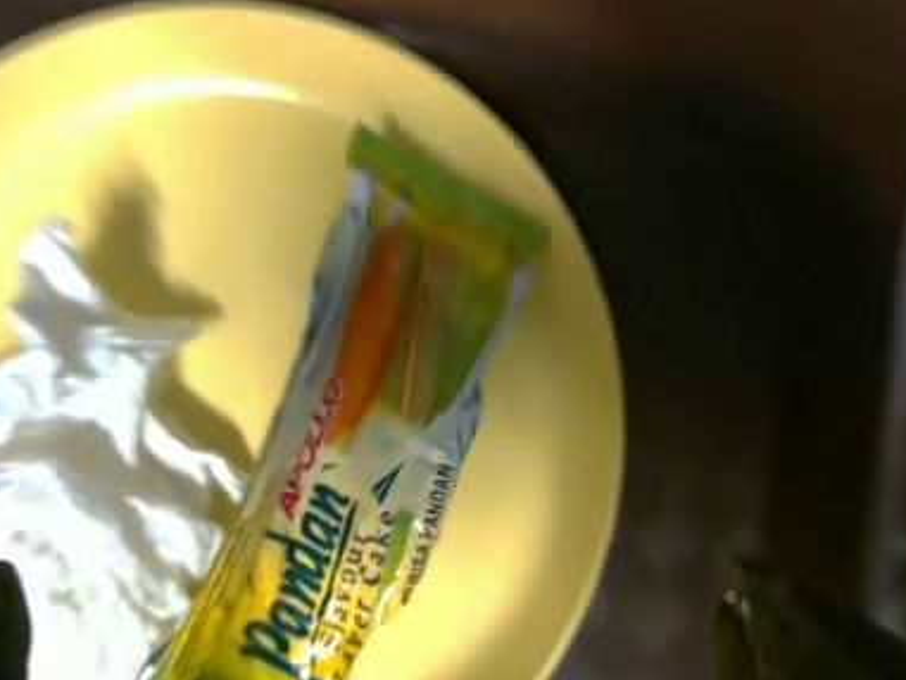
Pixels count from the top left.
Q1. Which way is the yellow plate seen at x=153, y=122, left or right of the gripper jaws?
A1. Left

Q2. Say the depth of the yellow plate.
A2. ~18.7 cm

